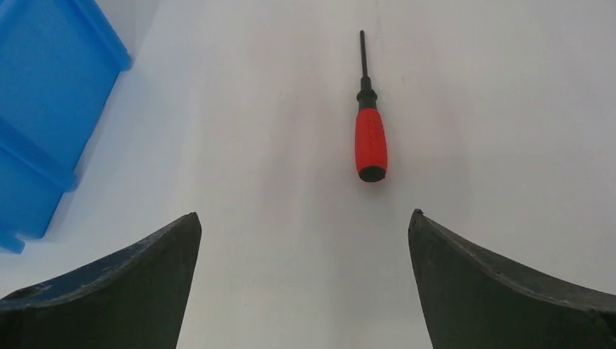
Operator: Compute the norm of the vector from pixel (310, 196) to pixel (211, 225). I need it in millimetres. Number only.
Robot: 75
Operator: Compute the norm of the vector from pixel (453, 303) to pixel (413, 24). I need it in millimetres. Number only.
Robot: 307
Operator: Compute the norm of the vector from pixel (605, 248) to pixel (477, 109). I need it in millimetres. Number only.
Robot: 127
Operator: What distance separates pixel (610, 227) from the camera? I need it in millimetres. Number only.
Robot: 228
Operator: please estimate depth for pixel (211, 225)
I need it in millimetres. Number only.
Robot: 265
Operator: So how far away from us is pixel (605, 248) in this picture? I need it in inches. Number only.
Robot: 8.7
